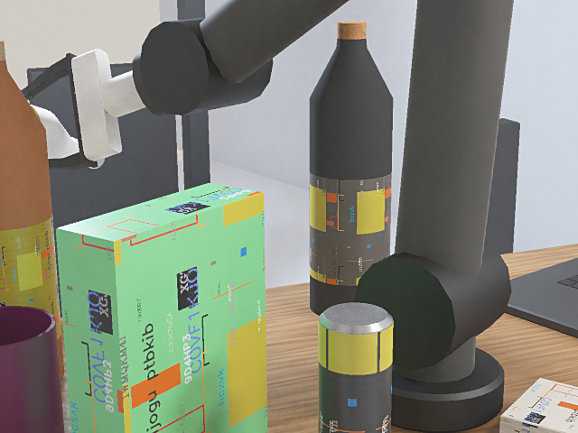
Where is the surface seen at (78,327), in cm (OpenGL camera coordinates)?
(-14.4, -7.6, -66.4)

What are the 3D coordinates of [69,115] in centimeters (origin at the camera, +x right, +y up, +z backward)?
(-56.5, 26.1, -250.0)

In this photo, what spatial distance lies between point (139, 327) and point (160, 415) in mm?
74

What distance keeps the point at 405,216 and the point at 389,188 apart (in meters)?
0.238

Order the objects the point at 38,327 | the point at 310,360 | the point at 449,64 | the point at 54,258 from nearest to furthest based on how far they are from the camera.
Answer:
the point at 449,64 < the point at 38,327 < the point at 54,258 < the point at 310,360

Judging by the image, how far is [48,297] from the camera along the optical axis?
871mm

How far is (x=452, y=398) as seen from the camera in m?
0.788

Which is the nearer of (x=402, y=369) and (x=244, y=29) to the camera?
(x=402, y=369)

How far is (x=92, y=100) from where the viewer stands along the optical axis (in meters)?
1.063

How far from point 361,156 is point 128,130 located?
166.2 cm

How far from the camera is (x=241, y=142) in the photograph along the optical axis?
16.945 feet

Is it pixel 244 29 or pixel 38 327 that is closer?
pixel 38 327

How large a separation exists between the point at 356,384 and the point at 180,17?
6.673ft

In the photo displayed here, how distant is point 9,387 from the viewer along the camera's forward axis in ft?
2.358

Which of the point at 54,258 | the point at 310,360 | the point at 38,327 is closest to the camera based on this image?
the point at 38,327

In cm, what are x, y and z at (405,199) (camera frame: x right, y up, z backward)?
(9.5, 1.4, -78.7)

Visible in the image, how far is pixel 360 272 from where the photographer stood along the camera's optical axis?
1.025 metres

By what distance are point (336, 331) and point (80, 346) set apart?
176mm

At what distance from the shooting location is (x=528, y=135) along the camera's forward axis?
11.760ft

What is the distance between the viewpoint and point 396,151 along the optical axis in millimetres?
4183

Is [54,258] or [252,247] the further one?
[54,258]

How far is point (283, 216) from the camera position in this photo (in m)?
4.301

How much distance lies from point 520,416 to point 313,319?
1.048 feet
